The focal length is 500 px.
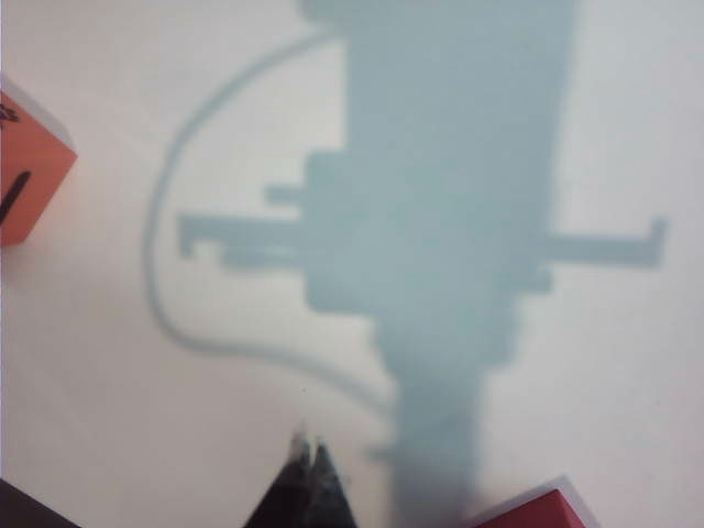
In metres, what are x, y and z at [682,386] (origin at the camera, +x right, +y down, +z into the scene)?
(0.128, 0.049, 0.198)

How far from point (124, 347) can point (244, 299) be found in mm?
64

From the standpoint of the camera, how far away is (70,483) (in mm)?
256

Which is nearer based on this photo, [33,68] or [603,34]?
[603,34]

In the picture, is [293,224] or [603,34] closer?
[603,34]

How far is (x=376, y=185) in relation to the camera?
0.644 ft

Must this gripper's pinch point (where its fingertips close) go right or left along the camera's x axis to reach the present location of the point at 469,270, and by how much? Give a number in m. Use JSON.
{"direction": "right", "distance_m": 0.053}

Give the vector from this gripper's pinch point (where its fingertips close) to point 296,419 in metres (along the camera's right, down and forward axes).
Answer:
(-0.019, 0.034, 0.132)

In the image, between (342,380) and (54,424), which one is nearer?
(342,380)

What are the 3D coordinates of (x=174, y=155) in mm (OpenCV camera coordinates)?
(-75, -44, 206)

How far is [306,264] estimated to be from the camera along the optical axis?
209 millimetres

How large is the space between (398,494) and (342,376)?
0.062m

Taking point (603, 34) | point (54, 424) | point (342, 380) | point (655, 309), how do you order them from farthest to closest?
point (54, 424) → point (342, 380) → point (655, 309) → point (603, 34)

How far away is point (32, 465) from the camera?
257 millimetres

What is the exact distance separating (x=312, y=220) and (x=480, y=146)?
0.071 m

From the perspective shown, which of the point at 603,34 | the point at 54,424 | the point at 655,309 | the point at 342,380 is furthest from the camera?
the point at 54,424

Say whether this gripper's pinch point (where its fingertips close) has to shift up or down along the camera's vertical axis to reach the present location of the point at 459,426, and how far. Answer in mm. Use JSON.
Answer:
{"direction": "down", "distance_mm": 33}

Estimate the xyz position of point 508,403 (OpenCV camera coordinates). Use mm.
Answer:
(63, 59, 211)

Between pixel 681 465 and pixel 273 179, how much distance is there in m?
0.205

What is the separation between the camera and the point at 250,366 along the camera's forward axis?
224 mm

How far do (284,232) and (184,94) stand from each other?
0.067 metres

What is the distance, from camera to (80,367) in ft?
0.780

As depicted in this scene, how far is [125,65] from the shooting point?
199 mm

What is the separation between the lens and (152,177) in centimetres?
20.9

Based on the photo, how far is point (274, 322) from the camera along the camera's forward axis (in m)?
0.217

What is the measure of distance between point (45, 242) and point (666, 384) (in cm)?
26.9

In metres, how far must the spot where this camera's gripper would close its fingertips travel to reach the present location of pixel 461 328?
0.122
